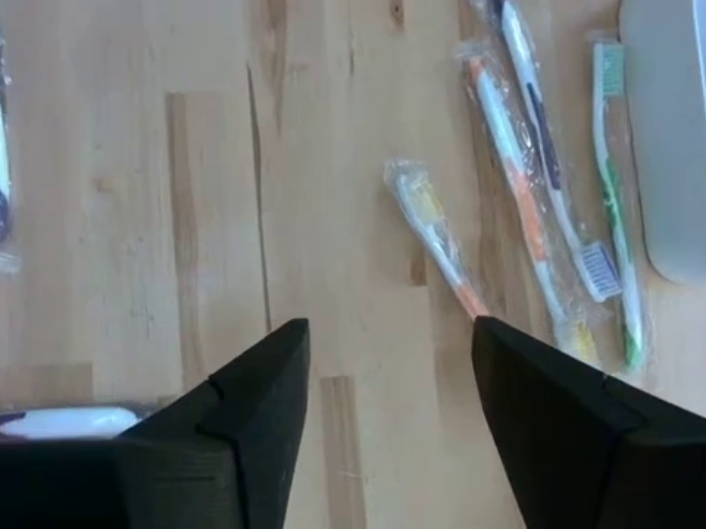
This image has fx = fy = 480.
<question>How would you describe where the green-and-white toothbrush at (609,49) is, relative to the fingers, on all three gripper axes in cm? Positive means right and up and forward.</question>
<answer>+13.2, +7.3, +19.7</answer>
